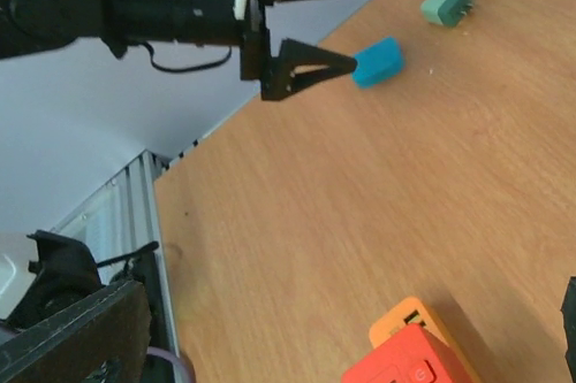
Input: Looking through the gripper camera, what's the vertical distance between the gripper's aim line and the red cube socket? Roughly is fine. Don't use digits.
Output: Down by fifteen centimetres.
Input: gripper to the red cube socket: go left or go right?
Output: Right.
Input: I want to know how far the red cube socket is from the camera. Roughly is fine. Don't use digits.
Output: Twenty-four centimetres.
